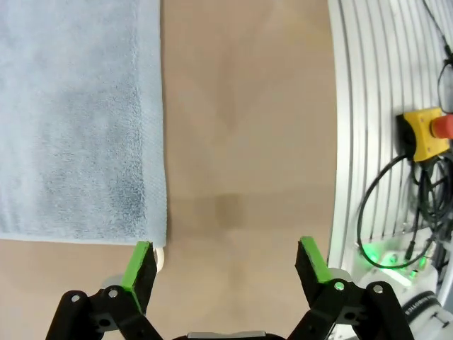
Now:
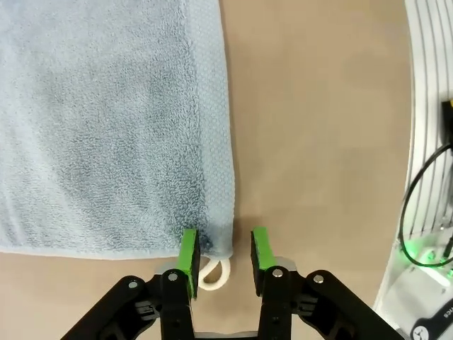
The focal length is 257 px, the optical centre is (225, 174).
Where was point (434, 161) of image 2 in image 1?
[390, 170]
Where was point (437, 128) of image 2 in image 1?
[392, 140]
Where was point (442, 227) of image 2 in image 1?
[403, 232]
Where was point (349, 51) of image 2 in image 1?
[276, 79]
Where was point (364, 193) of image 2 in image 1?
[293, 191]
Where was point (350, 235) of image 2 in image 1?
[285, 227]
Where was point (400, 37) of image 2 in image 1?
[326, 62]
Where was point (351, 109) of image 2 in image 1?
[277, 124]
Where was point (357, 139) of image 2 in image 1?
[284, 148]
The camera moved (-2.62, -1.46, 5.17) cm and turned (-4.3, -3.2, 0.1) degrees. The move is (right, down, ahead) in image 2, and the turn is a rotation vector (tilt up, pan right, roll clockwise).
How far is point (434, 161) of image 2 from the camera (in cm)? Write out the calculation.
In image 1: (390, 170)
Lens distortion: too large to triangulate
Depth by eye ≈ 31.0 cm
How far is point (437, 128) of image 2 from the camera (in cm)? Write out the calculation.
In image 1: (392, 140)
Lens distortion: too large to triangulate
Depth by eye ≈ 29.7 cm
